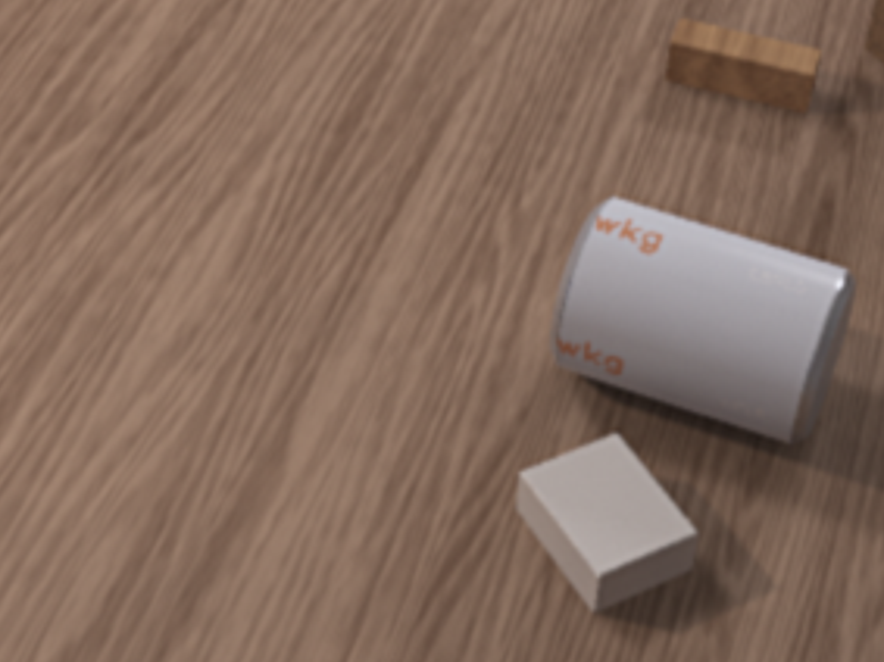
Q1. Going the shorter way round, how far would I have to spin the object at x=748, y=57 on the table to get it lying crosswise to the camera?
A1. 18 degrees

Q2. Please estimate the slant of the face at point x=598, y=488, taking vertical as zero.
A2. 90 degrees

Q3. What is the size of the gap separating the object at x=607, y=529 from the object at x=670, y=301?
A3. 3 centimeters

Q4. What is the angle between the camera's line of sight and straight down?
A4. 45 degrees

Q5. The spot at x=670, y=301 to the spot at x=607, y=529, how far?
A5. 10 centimeters

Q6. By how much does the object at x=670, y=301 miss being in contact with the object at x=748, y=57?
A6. 16 centimeters

